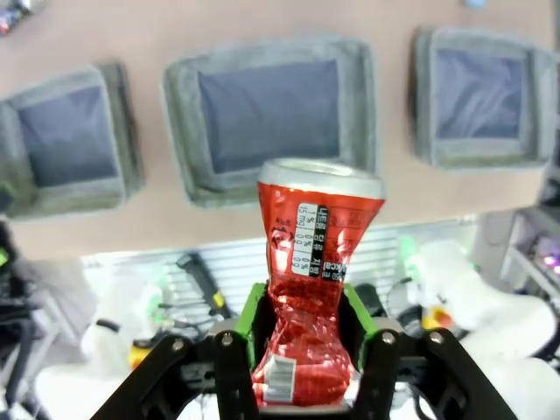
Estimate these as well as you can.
Tell me the distance from the viewpoint to the spot at pixel x=531, y=132.
A: 469 mm B: 884 mm C: 1664 mm
A

Based on this photo, what's the distance between the spot at pixel x=129, y=345 and the spot at pixel x=485, y=183?
A: 1759 mm B: 571 mm C: 830 mm D: 1209 mm
C

Where along the depth axis is the spot at pixel x=129, y=345, counting from the camera?
A: 336 mm B: 96 mm C: 628 mm D: 180 mm
C

The spot at pixel x=401, y=149 — depth?
A: 150 mm B: 277 mm C: 82 mm D: 510 mm
D

